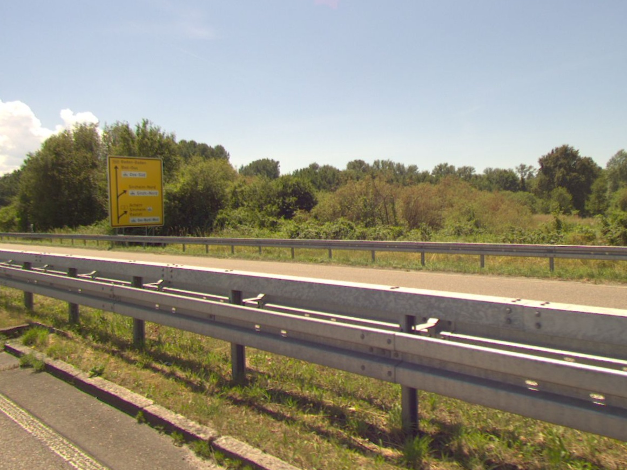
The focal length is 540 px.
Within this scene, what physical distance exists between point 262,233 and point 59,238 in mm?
23176

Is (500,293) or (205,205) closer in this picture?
(500,293)

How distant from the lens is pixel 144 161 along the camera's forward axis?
135 feet

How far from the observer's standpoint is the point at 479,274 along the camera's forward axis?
13804 millimetres

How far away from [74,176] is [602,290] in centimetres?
4702

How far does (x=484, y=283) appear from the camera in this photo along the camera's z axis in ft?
41.0

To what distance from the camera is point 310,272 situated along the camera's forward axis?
54.7 ft

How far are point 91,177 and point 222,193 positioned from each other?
19645mm

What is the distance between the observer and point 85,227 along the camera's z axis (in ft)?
157

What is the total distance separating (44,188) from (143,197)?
61.6ft

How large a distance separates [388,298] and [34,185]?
46.8 metres

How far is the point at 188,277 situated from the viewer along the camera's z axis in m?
16.5

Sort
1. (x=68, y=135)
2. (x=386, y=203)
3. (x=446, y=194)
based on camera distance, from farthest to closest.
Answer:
1. (x=68, y=135)
2. (x=446, y=194)
3. (x=386, y=203)

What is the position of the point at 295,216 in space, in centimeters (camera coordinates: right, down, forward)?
(-125, -130, 3945)

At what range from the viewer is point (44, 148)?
178 feet

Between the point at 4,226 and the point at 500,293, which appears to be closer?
the point at 500,293

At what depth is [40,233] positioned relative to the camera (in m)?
49.1

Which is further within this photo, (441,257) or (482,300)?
(441,257)

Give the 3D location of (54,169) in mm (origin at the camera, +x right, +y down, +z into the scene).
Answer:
(-21783, -5455, 48313)

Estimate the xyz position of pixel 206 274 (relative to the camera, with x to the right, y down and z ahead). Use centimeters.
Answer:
(-327, 119, 1724)

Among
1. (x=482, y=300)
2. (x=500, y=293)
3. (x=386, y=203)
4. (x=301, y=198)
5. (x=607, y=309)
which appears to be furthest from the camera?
(x=301, y=198)

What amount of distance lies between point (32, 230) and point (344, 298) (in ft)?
148

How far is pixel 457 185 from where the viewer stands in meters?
44.0
